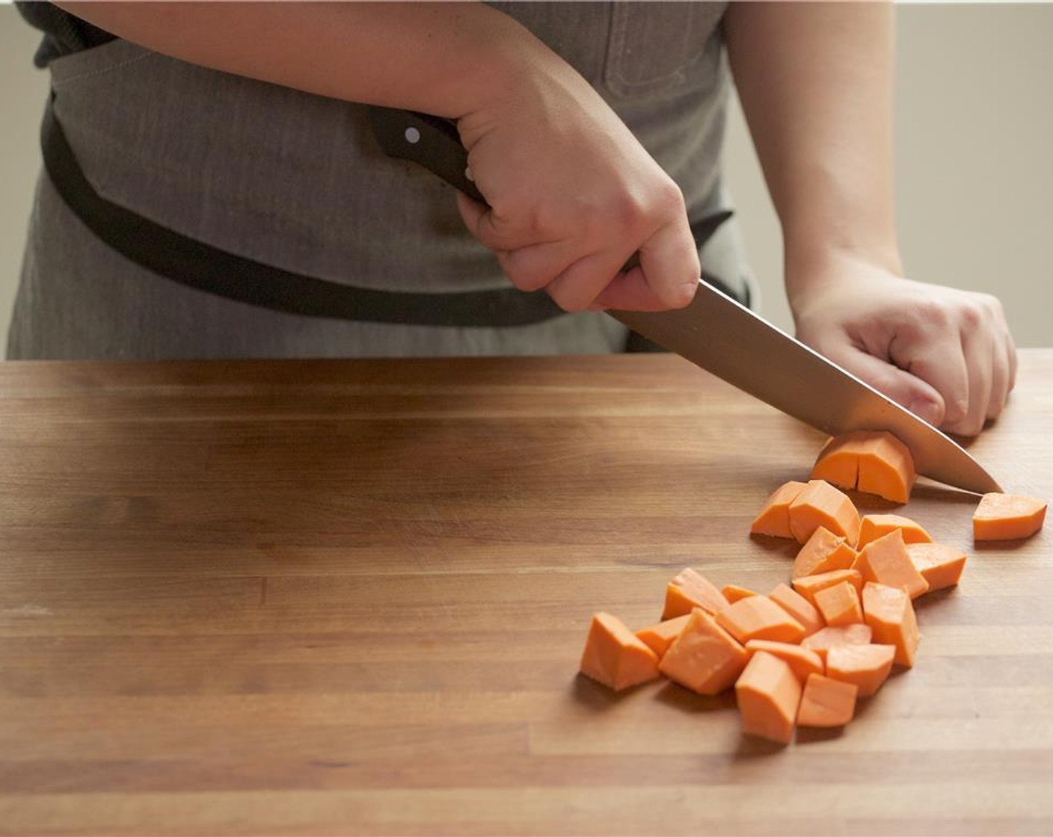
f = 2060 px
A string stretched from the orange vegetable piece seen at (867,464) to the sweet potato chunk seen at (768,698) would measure 19.3 cm.
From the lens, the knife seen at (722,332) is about 95.6 cm away.
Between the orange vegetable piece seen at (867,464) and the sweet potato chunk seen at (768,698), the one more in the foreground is the sweet potato chunk.
